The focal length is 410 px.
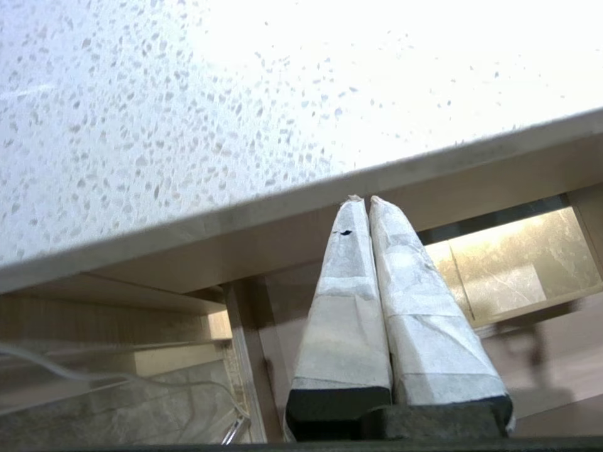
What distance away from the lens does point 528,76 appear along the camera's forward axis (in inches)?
7.96

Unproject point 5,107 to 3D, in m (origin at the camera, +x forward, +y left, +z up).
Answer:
(0.220, 0.153, 0.062)

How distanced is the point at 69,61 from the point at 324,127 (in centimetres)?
14.2

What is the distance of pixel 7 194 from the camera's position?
0.207m

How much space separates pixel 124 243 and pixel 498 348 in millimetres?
689

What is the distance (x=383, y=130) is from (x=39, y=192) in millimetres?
172

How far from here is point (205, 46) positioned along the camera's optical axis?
0.221 metres

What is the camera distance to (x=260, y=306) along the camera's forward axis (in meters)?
0.737

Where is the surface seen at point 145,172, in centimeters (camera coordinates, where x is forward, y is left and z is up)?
(20.5, 7.7, 2.6)

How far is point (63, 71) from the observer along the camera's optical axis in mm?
223

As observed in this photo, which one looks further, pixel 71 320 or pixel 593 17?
pixel 71 320

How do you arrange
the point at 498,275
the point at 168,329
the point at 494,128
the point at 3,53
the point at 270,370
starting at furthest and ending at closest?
the point at 498,275
the point at 270,370
the point at 168,329
the point at 3,53
the point at 494,128

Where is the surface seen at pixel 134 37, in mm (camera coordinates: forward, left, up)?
(226, 90, 102)

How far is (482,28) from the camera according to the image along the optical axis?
0.211 metres

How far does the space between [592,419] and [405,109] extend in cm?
65.8

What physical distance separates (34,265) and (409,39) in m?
0.223

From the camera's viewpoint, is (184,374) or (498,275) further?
(498,275)

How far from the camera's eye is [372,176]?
201 millimetres

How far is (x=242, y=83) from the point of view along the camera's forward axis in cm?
21.4

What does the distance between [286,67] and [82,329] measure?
1.109 feet

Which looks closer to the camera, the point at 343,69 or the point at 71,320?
the point at 343,69

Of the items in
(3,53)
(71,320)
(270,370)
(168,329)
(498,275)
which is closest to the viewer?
(3,53)

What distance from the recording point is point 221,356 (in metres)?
0.910
